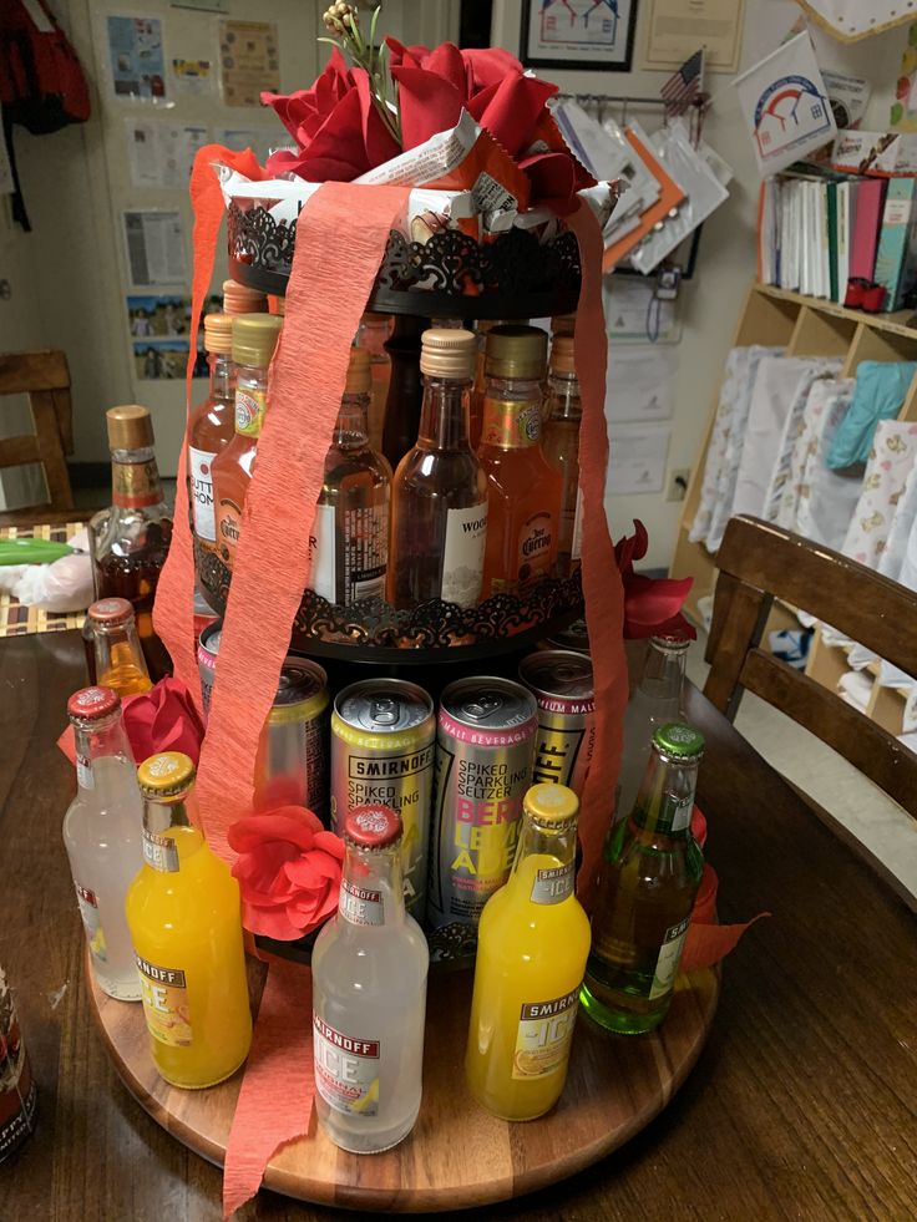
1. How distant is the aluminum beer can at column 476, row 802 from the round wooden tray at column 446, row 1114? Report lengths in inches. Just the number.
6.7
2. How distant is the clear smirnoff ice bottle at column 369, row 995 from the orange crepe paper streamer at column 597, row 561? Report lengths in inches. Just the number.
10.5
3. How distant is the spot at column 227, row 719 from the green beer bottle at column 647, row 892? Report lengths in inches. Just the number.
10.2
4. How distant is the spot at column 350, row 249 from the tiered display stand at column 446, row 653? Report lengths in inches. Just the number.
8.6
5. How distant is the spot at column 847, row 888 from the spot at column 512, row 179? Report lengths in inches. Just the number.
20.9
